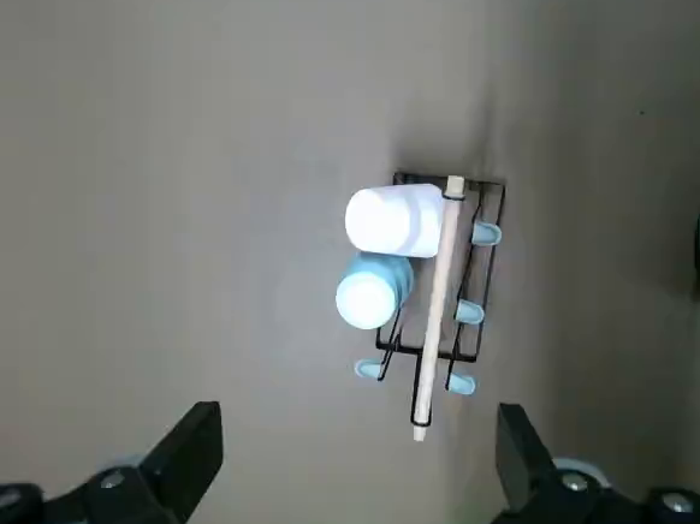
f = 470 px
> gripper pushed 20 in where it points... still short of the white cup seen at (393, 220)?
No.
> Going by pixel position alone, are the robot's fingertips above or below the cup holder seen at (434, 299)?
In the picture, the robot's fingertips are below the cup holder seen at (434, 299).
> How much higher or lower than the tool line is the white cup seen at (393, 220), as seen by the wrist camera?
Go 2.0 in up.
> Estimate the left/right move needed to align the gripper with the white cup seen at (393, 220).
From here, 0.4 in to the right.
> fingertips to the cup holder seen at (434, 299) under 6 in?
No.
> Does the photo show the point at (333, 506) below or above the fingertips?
In the photo, the point at (333, 506) is below the fingertips.
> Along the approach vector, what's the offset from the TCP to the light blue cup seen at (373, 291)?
Estimated 10.7 in.
